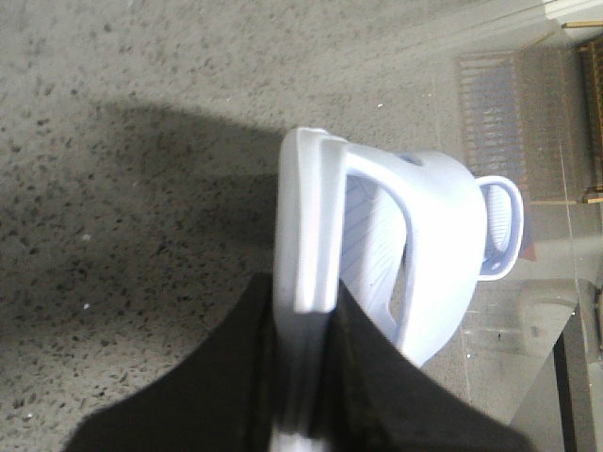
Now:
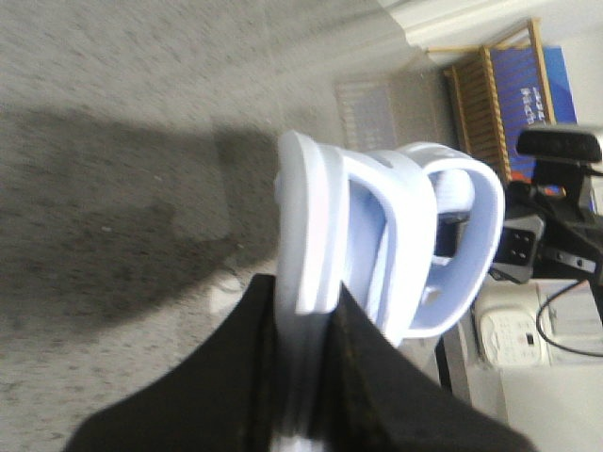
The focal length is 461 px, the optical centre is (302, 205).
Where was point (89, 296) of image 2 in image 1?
hidden
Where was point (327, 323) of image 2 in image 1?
on the gripper
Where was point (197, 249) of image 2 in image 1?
hidden
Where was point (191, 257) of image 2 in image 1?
hidden
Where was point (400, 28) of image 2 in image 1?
[541, 3]
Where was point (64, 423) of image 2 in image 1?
hidden
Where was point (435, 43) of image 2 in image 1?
[575, 18]
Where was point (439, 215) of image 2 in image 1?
out of view
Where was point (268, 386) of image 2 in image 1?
on the gripper
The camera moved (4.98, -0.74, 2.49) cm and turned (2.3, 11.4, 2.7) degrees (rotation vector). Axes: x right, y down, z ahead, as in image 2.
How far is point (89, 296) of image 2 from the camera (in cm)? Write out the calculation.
In image 1: hidden, so can't triangulate
Depth by eye ≈ 23.0 cm
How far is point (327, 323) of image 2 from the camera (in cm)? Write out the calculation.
In image 1: it moves with the camera, so can't triangulate
Depth by eye ≈ 10.1 cm
